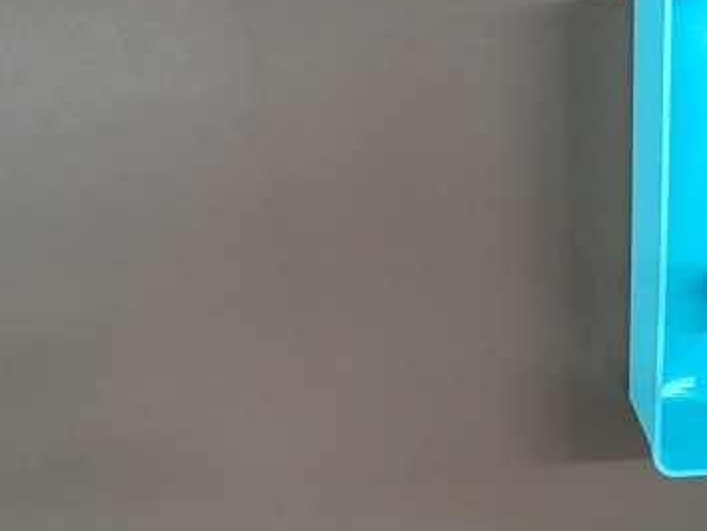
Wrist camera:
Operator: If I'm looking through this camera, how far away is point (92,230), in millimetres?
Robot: 560
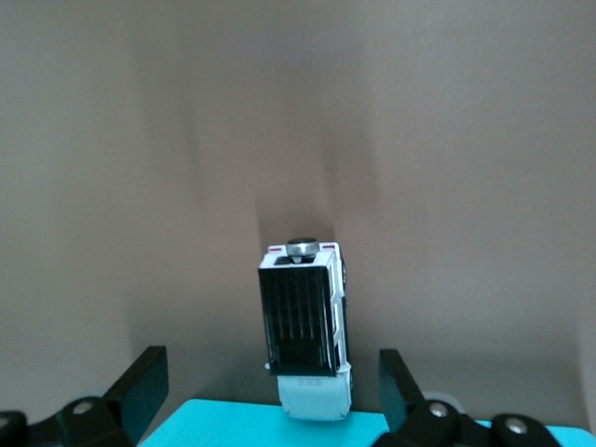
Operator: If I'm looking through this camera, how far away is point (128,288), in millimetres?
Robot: 286
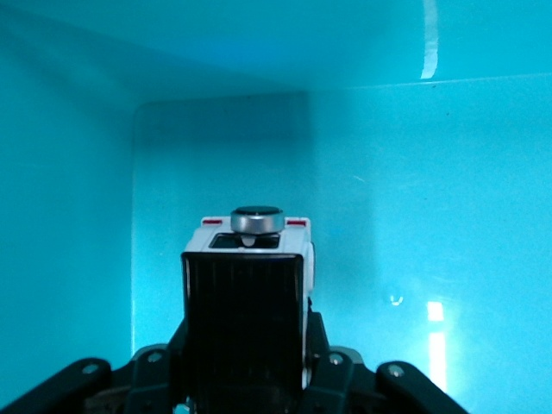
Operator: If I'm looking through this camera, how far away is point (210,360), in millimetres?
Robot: 117
